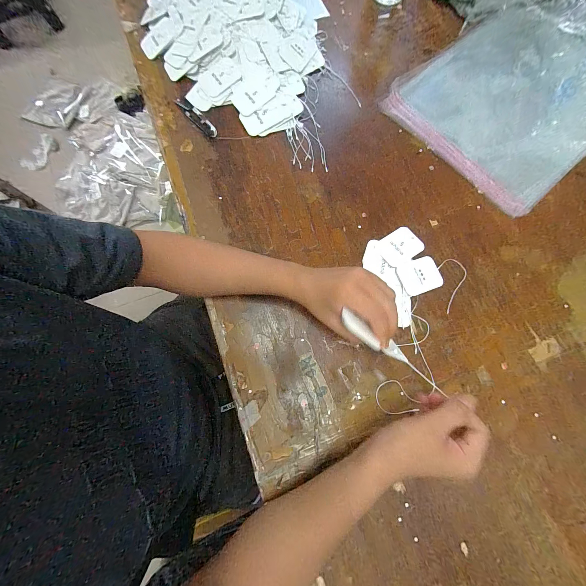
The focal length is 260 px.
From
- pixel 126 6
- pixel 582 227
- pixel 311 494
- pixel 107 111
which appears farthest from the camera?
pixel 107 111

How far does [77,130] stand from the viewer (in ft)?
3.92

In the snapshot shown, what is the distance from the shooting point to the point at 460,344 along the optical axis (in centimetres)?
37.5

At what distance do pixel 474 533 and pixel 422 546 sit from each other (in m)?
0.07

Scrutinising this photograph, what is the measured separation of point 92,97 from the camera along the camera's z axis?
124.5 cm

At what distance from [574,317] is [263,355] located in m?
0.46

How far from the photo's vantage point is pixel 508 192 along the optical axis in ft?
1.42

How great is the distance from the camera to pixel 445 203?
429 mm

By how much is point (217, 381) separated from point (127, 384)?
14.7cm

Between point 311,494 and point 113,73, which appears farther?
point 113,73

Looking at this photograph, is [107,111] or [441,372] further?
[107,111]

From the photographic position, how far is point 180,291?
355mm

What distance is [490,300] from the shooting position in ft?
1.28

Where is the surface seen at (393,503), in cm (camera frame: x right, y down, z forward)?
(12.5, 26.2, 32.5)

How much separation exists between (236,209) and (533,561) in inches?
23.64

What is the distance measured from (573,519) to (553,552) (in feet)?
0.16

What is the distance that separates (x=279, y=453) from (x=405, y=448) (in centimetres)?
15.7

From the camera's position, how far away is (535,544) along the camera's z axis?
31.6 cm

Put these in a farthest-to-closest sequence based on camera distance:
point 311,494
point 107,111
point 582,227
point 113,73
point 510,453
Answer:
point 113,73, point 107,111, point 582,227, point 510,453, point 311,494

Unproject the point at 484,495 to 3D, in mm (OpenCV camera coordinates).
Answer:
(240, 254, 328)

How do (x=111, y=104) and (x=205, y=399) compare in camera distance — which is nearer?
(x=205, y=399)

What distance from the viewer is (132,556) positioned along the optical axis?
0.28 meters

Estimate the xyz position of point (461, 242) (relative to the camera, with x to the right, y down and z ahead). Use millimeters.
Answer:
(264, -78, 410)
